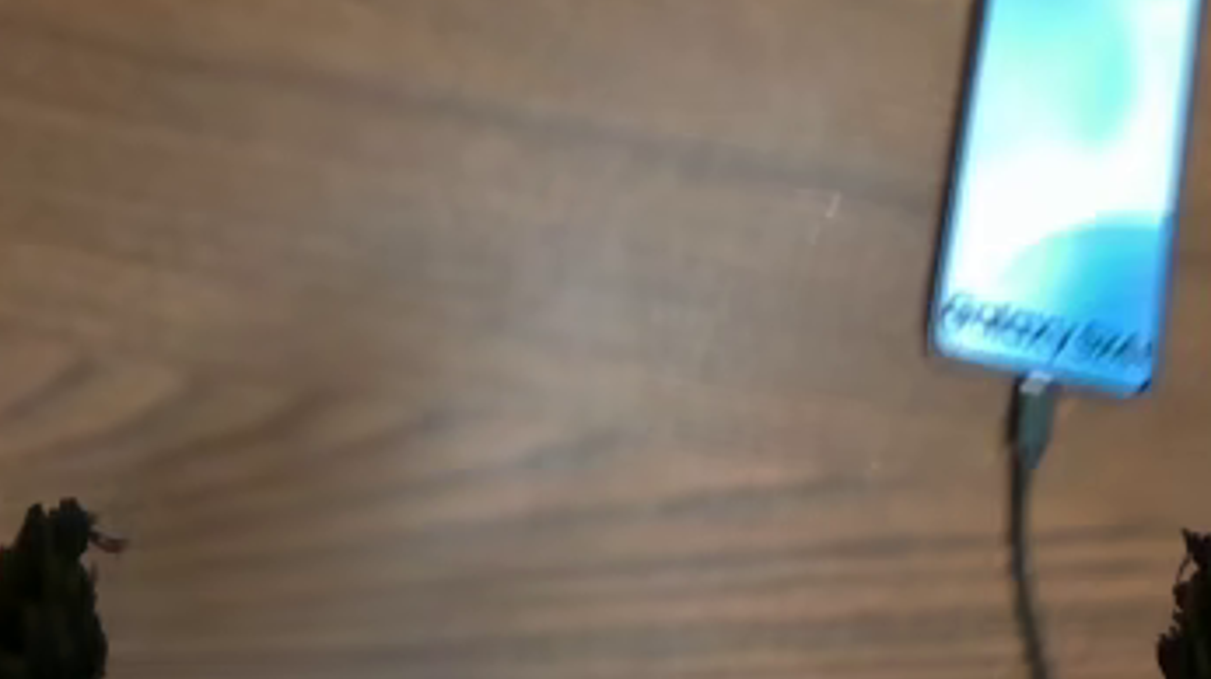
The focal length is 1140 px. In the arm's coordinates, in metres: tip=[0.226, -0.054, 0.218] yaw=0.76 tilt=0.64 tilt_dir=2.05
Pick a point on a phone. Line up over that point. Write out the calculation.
Phone: at (1048, 309)
Where the gripper would land: (481, 446)
Offset right in the picture ≈ 0.171 m
Offset up in the picture ≈ 0.040 m
Picture right, in the arm's axes = (cos(yaw), sin(yaw)) = (cos(0.76), sin(0.76)) = (0.725, 0.689)
Picture up, in the arm's axes = (-sin(yaw), cos(yaw)) = (-0.689, 0.725)
Move = offset right × picture right + offset up × picture up = 0.171 × (0.725, 0.689) + 0.040 × (-0.689, 0.725) = (0.096, 0.147) m
Goal = tip + move = (0.226, -0.054) + (0.096, 0.147) = (0.322, 0.093) m
Distance to move = √(0.096² + 0.147²) = 0.176 m
Lined up before moving (within 0.02 m)? 0.176 ≥ 0.02, so no
